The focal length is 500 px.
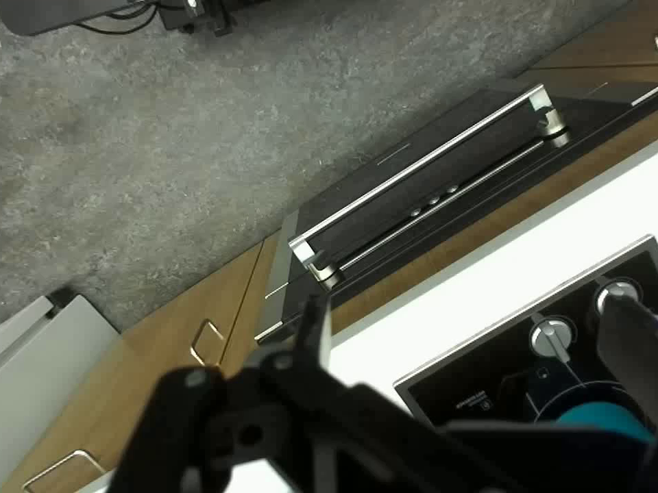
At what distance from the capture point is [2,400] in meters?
1.08

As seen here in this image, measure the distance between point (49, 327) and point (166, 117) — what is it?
1.963 ft

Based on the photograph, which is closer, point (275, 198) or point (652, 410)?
point (652, 410)

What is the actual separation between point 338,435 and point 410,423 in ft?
0.04

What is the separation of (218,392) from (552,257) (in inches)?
17.12

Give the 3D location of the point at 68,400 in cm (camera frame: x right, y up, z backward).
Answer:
(-58.8, -35.1, -118.6)

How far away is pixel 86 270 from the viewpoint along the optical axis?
56.91 inches

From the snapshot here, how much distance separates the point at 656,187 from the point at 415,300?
248 millimetres

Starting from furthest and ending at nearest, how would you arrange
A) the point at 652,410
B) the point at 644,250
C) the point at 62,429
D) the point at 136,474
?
the point at 62,429
the point at 644,250
the point at 652,410
the point at 136,474

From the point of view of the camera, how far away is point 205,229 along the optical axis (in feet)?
4.57

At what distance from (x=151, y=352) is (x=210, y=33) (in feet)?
2.46

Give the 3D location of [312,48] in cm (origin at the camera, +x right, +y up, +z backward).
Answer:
(-3.9, 48.0, -122.3)

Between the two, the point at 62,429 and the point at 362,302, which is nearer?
the point at 362,302

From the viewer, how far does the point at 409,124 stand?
4.180 feet

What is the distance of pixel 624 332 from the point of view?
0.448 ft

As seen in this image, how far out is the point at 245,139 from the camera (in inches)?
51.29

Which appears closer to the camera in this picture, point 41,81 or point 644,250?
point 644,250

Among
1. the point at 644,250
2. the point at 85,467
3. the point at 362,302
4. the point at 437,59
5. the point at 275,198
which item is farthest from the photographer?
the point at 275,198

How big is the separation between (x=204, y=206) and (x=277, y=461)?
4.276 feet

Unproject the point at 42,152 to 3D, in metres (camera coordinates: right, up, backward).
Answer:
(-0.723, 0.239, -1.336)

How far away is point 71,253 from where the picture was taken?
56.24 inches

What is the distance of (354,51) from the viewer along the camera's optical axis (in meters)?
1.22

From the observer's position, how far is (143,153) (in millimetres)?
1327
